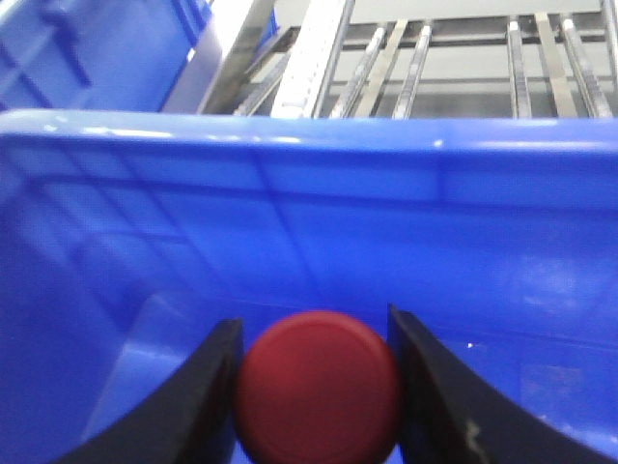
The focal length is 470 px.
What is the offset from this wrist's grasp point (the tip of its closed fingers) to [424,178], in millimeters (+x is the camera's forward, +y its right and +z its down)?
(37, 36, -46)

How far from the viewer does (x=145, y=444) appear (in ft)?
0.22

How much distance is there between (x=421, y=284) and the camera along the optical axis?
0.22 meters

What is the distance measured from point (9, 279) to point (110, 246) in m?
0.05

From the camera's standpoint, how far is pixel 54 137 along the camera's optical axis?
0.635 feet

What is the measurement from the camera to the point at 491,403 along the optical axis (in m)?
0.08

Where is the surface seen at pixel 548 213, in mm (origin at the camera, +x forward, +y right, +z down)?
(154, 76, -3)

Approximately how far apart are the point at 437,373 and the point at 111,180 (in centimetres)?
16.9

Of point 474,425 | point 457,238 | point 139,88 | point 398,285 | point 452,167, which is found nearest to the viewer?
point 474,425

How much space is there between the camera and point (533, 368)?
246 mm

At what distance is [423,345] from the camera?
3.72 inches

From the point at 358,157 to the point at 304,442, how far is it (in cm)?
9.3

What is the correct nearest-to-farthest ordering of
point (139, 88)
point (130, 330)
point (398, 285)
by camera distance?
point (398, 285), point (130, 330), point (139, 88)

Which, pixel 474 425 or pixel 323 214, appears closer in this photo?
pixel 474 425

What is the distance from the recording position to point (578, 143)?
0.454ft

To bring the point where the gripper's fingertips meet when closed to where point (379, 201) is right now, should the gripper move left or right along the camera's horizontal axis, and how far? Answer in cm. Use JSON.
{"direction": "right", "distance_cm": 2.3}

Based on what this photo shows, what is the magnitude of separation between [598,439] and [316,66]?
1.269 ft

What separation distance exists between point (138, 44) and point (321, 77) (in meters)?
0.17

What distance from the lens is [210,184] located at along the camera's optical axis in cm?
18.8

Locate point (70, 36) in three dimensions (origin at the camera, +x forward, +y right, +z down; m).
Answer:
(0.319, -0.163, -0.124)

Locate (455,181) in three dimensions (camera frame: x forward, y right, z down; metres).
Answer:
(0.152, 0.046, -0.013)

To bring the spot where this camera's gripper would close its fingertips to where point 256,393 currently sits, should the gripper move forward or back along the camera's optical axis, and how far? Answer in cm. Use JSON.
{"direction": "back", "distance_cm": 2.3}

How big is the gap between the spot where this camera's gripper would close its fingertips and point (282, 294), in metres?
0.15

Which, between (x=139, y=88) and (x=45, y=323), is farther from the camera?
(x=139, y=88)

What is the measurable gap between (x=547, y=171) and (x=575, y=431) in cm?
15.5

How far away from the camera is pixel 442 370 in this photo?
8.6 centimetres

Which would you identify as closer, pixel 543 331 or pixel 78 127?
pixel 78 127
